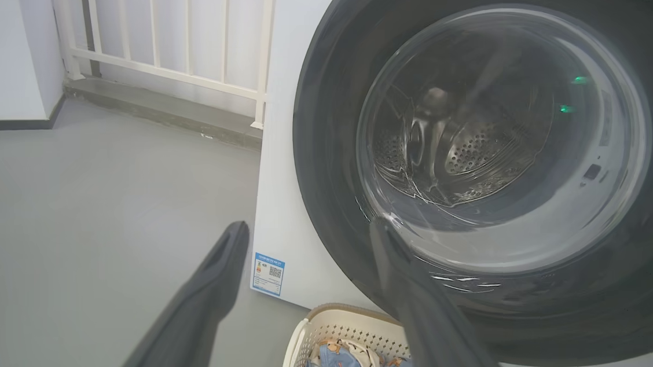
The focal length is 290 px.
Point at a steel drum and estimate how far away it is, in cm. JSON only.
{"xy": [468, 147], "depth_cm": 44.4}
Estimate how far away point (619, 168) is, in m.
0.38
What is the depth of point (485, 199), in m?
0.47
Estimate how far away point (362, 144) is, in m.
0.45
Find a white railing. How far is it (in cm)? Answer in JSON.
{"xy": [188, 33], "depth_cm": 128.4}
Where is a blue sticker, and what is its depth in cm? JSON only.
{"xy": [267, 274], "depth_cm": 62.1}
